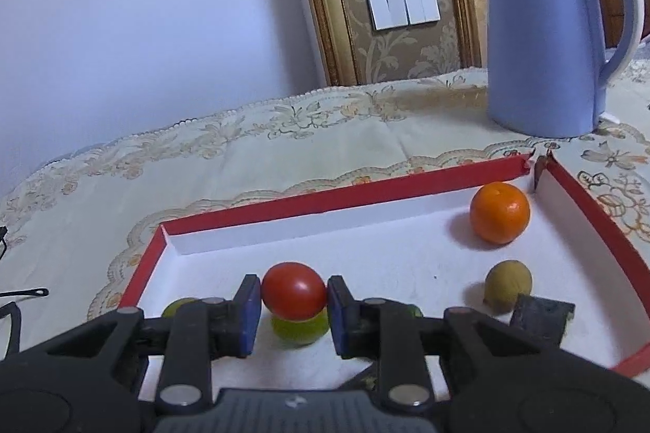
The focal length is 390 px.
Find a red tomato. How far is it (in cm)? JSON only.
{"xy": [293, 291], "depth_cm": 14.0}
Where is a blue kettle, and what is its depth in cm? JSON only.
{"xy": [548, 71], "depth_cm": 32.4}
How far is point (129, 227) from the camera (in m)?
0.387
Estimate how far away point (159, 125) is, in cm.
93.5
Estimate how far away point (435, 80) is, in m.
0.582
